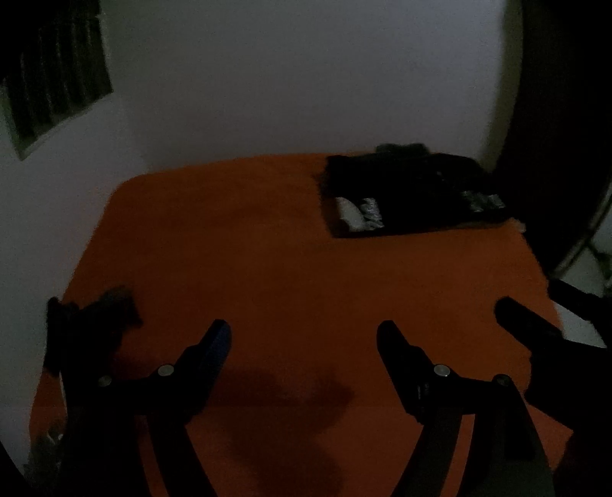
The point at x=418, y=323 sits 370 mm from the camera.
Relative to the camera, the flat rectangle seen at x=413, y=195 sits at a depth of 516 mm.
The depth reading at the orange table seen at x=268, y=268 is 467 mm.
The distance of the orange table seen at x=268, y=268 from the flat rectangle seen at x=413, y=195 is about 382 mm.
